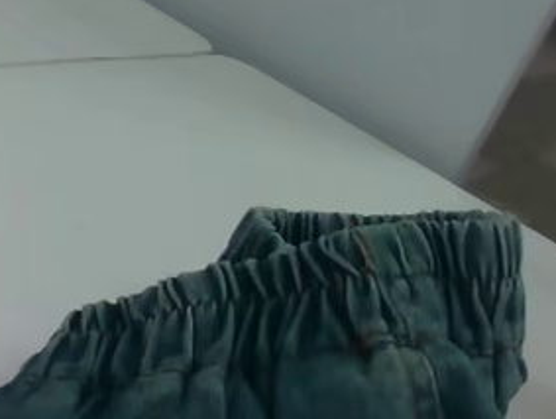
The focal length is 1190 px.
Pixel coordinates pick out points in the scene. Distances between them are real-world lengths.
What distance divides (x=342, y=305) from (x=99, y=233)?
16.2 centimetres

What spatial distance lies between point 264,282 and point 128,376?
0.188 ft

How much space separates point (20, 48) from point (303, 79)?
27.6 cm

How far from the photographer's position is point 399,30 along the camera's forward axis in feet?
2.917

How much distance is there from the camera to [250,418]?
390mm

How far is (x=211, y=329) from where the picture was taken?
0.405m

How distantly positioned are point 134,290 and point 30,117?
0.532ft

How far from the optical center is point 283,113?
83.8 centimetres

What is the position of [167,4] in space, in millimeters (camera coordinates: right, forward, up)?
(-90, 973, 168)

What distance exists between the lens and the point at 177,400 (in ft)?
1.273

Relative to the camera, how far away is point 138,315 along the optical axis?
1.332ft

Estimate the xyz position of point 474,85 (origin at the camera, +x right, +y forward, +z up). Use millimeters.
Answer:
(140, 873, 89)

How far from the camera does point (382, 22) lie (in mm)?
894

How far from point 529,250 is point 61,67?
12.75 inches

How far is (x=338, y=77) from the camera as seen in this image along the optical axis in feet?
3.005

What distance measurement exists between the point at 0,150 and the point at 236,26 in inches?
16.07

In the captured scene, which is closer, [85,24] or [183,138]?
[183,138]

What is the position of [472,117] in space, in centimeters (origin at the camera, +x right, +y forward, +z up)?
(13.9, 87.6, 6.7)

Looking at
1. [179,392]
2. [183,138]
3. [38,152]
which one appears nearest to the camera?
[179,392]

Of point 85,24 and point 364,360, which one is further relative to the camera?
point 85,24

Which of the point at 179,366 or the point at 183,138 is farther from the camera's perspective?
the point at 183,138

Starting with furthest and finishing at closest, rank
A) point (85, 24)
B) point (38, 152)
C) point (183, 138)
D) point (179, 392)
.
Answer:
1. point (85, 24)
2. point (183, 138)
3. point (38, 152)
4. point (179, 392)

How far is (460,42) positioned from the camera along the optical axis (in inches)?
34.32
